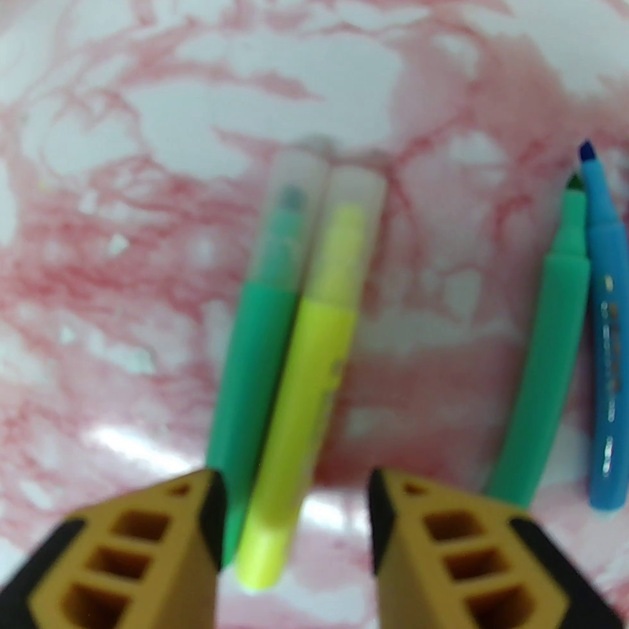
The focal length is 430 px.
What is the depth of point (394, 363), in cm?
11.5
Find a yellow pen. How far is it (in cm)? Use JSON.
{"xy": [350, 222], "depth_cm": 11.1}
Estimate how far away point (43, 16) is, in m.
0.134
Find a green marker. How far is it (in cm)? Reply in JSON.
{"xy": [566, 270], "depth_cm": 9.8}
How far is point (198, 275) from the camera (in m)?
0.123
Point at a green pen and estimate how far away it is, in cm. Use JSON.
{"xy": [267, 302], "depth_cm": 10.9}
